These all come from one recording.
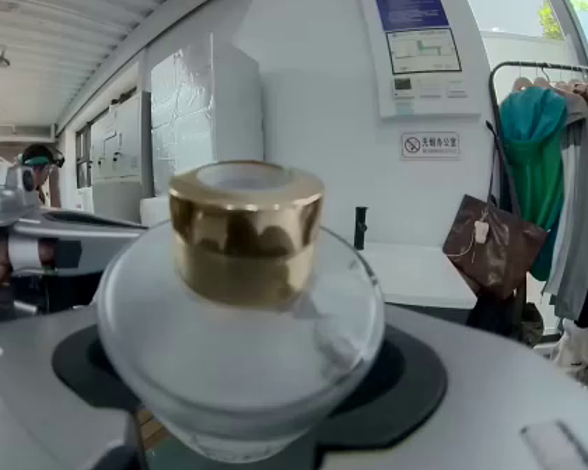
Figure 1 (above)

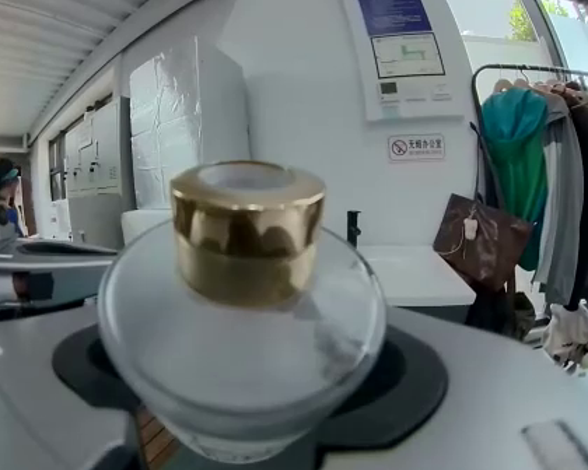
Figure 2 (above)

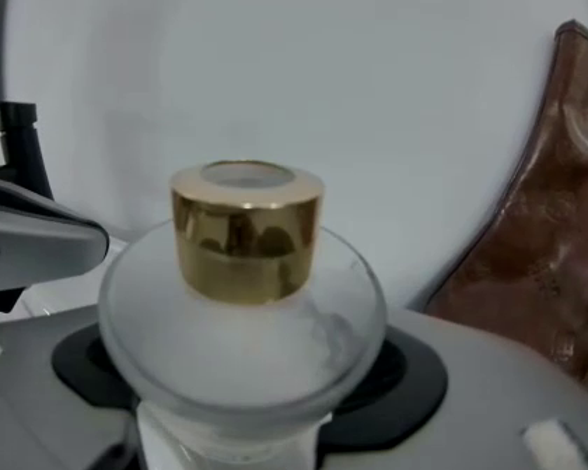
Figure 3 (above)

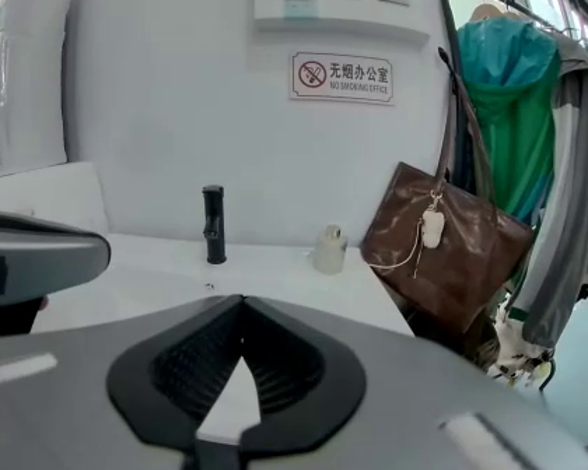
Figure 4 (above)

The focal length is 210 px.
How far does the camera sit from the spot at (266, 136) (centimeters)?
Its depth is about 44.6 cm.
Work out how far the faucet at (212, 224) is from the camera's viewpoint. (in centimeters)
That's 41.1 cm.
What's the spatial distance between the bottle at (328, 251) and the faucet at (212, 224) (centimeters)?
Just about 24.6 cm.
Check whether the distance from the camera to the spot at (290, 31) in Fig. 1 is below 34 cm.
No
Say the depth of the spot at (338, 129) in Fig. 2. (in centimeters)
The depth is 87.6 cm.
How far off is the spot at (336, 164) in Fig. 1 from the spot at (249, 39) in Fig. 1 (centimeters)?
They're about 89.0 cm apart.
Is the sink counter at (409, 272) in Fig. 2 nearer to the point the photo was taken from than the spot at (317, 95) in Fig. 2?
Yes
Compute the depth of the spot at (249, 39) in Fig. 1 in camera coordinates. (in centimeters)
Close to 87.8 cm.
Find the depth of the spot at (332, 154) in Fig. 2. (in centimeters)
About 91.2 cm from the camera.
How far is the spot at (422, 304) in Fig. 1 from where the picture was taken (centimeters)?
56.1 cm, roughly.
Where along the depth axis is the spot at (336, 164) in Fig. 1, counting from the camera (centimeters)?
Approximately 93.7 cm.
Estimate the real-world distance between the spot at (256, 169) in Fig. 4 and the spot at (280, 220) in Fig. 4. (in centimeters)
Best guess: 13.9 cm.
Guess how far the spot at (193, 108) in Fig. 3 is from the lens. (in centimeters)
13.2 cm, roughly.
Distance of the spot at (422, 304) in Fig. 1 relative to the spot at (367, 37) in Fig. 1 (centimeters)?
106.3 cm
